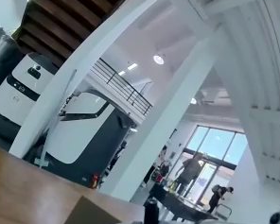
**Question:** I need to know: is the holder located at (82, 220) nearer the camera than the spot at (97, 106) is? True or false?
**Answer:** true

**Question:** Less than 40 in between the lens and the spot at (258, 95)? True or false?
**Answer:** false

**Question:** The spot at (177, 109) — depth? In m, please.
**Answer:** The camera is 1.310 m from the spot at (177, 109).

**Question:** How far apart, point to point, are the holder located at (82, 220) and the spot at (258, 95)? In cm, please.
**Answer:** Roughly 276.0 cm.

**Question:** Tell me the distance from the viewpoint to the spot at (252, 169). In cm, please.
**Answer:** The camera is 422.3 cm from the spot at (252, 169).

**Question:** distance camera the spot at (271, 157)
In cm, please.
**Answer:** Maybe 281.1 cm.

